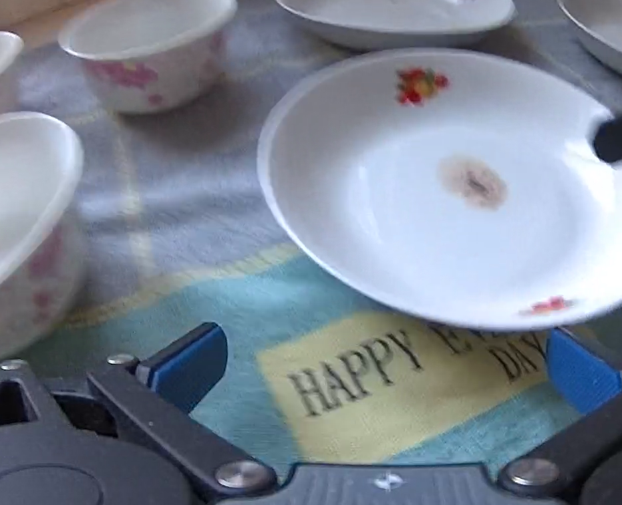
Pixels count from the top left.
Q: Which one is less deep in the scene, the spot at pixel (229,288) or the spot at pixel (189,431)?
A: the spot at pixel (189,431)
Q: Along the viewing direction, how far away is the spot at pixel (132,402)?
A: roughly 0.089 m
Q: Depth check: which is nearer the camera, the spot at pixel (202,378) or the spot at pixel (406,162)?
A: the spot at pixel (202,378)
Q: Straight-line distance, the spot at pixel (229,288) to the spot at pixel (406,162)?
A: roughly 0.111 m
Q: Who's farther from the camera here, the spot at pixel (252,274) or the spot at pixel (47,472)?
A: the spot at pixel (252,274)
